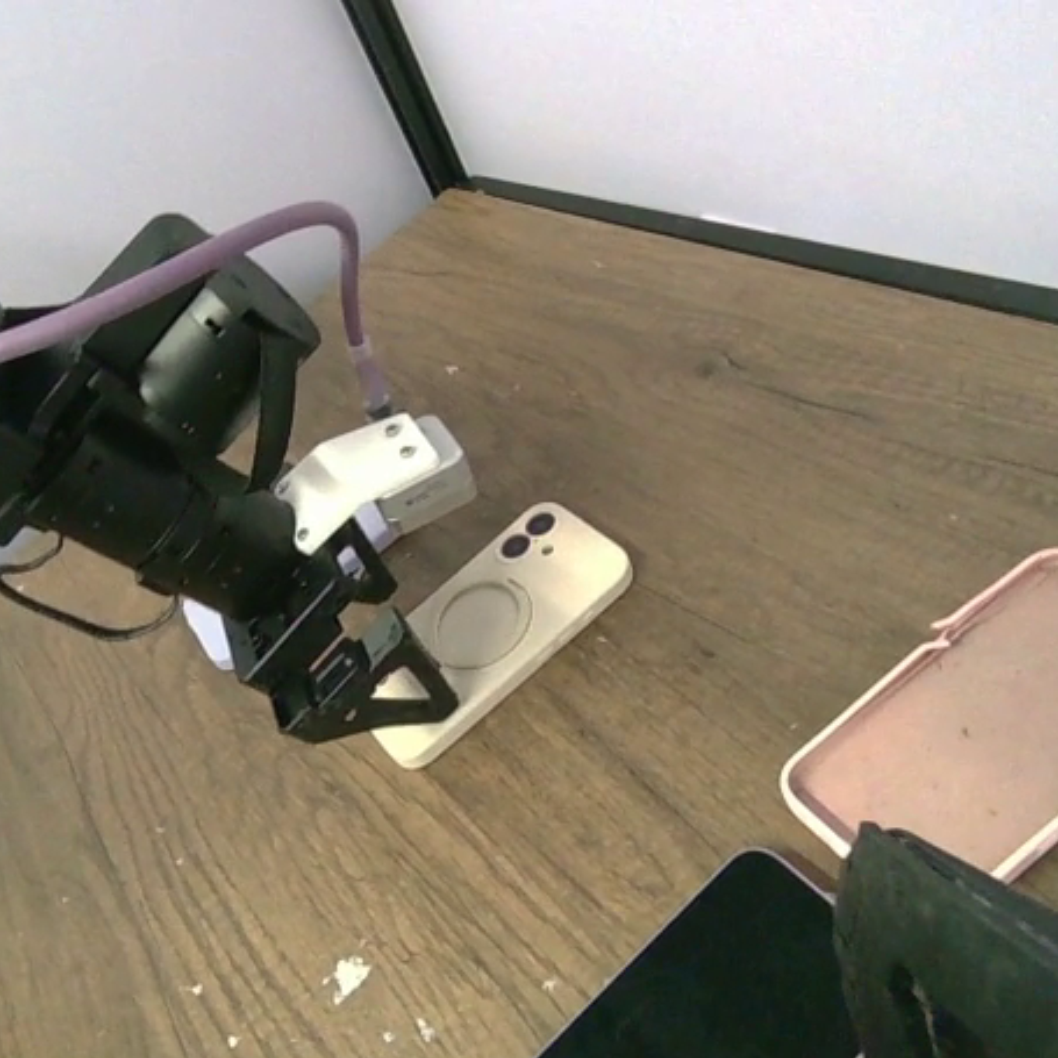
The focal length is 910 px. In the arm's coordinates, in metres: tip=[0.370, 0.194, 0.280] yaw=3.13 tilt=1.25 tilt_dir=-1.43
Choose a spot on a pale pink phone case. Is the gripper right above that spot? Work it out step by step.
Pale pink phone case: at (1003, 731)
Going straight down, the gripper lands: below the image
Error right in the image ≈ 0.122 m
Error up in the image ≈ 0.143 m
Image right, in the arm's axes = (cos(yaw), sin(yaw)) = (cos(3.13), sin(3.13)) = (-1.000, 0.012)
Image up, in the arm's axes = (-sin(yaw), cos(yaw)) = (-0.012, -1.000)
Move = error right * image right + error up * image up = 0.122 * (-1.000, 0.012) + 0.143 * (-0.012, -1.000) = (-0.124, -0.142) m
New position = tip + move = (0.370, 0.194) + (-0.124, -0.142) = (0.246, 0.052) m
Length of the move = sqrt((-0.124)^2 + (-0.142)^2) = 0.189 m
Lined up (within 0.02 m)? 0.189 >= 0.02, so no
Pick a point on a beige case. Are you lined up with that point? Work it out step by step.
Beige case: at (508, 610)
Going straight down, the gripper lands: below the image
Error right in the image ≈ -0.057 m
Error up in the image ≈ 0.263 m
Image right, in the arm's axes = (cos(yaw), sin(yaw)) = (cos(3.13), sin(3.13)) = (-1.000, 0.012)
Image up, in the arm's axes = (-sin(yaw), cos(yaw)) = (-0.012, -1.000)
Move = error right * image right + error up * image up = -0.057 * (-1.000, 0.012) + 0.263 * (-0.012, -1.000) = (0.054, -0.264) m
New position = tip + move = (0.370, 0.194) + (0.054, -0.264) = (0.424, -0.070) m
Length of the move = sqrt(0.054^2 + (-0.264)^2) = 0.269 m
Lined up (within 0.02 m)? 0.269 >= 0.02, so no
